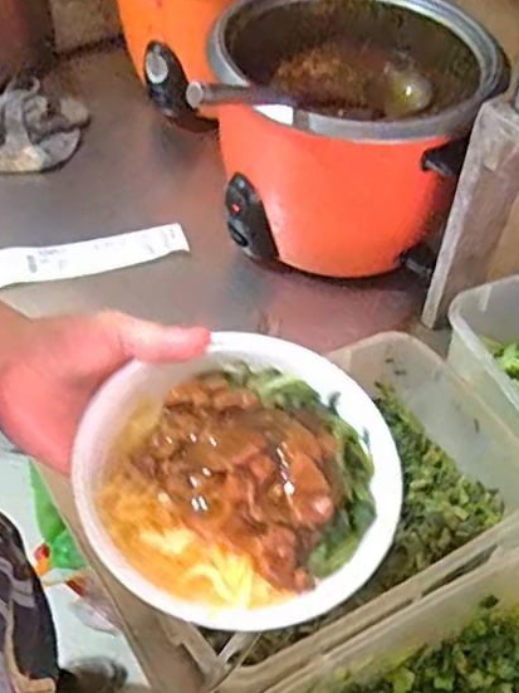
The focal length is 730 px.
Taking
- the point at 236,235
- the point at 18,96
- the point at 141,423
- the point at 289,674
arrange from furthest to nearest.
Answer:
the point at 18,96 → the point at 236,235 → the point at 289,674 → the point at 141,423

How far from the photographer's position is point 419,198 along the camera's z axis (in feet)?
2.399

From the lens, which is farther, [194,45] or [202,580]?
[194,45]

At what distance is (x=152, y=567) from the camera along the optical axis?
1.136 ft

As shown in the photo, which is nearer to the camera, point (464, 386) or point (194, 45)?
point (464, 386)

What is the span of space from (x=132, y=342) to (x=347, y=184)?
37.9 centimetres

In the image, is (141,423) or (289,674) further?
(289,674)

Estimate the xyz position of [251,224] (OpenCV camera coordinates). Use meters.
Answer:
(-0.007, -0.127, 0.786)

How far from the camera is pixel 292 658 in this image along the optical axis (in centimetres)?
44.8

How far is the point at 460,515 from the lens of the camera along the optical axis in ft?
1.930

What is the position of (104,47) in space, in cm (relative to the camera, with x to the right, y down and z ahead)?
(-22.6, -43.6, 112.6)

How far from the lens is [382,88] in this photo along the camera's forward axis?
82.2 cm

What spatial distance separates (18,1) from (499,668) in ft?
2.984

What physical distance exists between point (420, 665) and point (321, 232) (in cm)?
44.5

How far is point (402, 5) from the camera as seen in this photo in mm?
801

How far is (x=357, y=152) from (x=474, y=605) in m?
0.405

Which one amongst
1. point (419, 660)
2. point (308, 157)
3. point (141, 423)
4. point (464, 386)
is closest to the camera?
point (141, 423)

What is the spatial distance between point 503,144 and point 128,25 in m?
0.545

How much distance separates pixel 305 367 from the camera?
1.377 ft

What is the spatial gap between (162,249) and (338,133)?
0.931 ft

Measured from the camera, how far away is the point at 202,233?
1058 millimetres

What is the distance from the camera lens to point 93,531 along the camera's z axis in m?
0.340

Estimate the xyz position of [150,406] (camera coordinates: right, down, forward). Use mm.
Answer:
(-59, 33, 396)
